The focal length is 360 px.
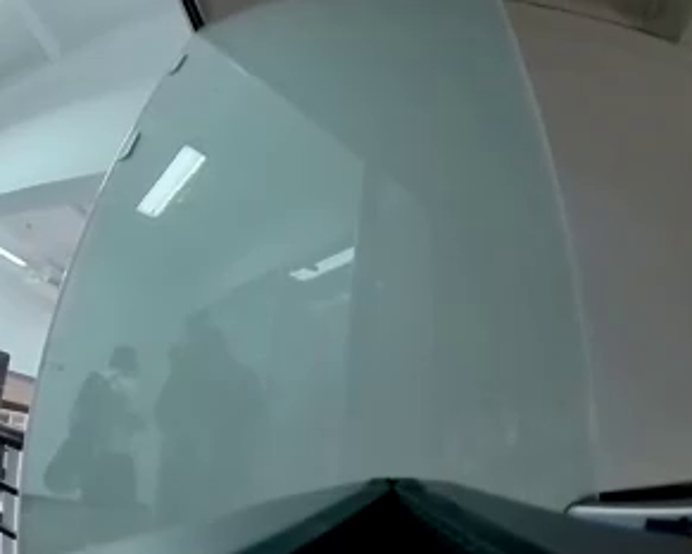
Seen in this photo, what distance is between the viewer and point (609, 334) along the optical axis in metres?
0.73

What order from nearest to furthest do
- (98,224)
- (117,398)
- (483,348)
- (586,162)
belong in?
(483,348), (117,398), (98,224), (586,162)

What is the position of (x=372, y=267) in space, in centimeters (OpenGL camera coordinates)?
(2.6, 1.0, -36.2)

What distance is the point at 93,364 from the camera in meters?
0.53

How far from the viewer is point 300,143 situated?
1.650 feet

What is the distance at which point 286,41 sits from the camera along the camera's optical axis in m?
0.69

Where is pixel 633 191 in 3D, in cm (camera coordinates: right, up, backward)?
(87.6, 28.5, -89.0)

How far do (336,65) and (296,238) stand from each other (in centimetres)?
33.0

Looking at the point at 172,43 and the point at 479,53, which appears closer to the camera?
the point at 479,53

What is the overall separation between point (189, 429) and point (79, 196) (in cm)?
193.2

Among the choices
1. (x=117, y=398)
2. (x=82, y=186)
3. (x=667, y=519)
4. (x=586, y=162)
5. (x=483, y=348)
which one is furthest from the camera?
(x=82, y=186)

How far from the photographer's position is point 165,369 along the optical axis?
1.501 feet

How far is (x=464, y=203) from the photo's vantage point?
1.103 ft

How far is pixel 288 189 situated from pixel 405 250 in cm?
20.5

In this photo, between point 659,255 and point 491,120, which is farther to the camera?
point 659,255

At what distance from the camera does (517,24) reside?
5.421ft

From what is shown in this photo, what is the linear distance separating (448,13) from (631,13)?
240.3cm

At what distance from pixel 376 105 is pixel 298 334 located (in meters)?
0.31

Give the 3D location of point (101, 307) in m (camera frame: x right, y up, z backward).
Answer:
(-0.430, -0.048, -0.578)

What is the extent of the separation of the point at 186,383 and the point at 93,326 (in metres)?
0.28

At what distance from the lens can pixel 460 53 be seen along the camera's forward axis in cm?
43.2

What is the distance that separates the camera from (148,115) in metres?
0.86

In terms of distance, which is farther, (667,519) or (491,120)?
(491,120)
